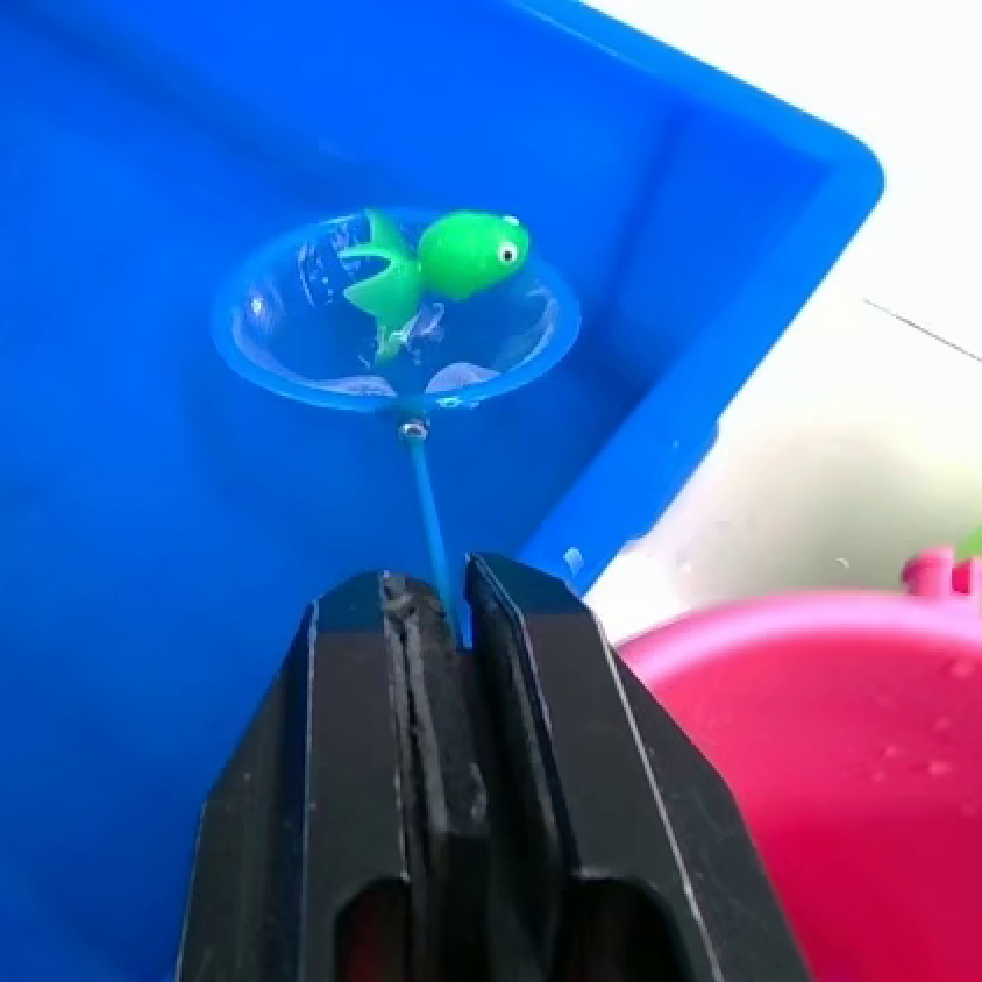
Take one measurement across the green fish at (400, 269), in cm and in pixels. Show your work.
Physical size: about 3.1 cm
Edge pixels: (352, 303), (481, 214)
Size in the image = sqrt((481 - 352)^2 + (303 - 214)^2) = 157 px
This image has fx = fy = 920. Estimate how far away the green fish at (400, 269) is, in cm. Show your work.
Depth = focal length * physical size / size in the image = 920 * 3.1 / 157 = 18.2 cm
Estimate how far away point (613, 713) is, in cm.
6.5
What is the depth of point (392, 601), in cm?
8.1
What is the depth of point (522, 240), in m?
0.182
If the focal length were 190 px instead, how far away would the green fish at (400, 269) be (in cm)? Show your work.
Depth = focal length * physical size / size in the image = 190 * 3.1 / 157 = 3.8 cm
